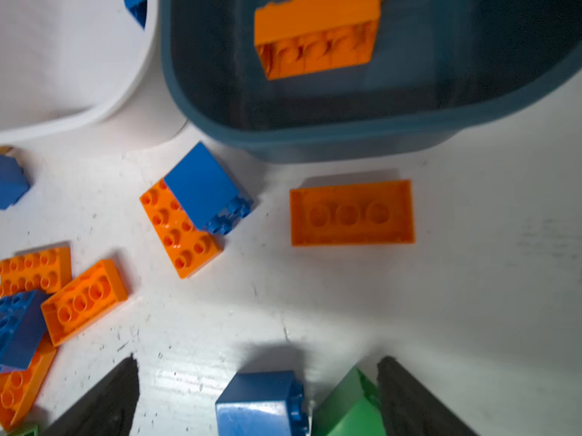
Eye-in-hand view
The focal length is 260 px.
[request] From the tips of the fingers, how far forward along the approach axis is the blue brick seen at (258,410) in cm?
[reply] 1.3
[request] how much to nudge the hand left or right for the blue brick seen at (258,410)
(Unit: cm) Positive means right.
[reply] +0.1
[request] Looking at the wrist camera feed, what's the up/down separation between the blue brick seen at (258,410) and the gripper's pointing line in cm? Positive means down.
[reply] +4.8
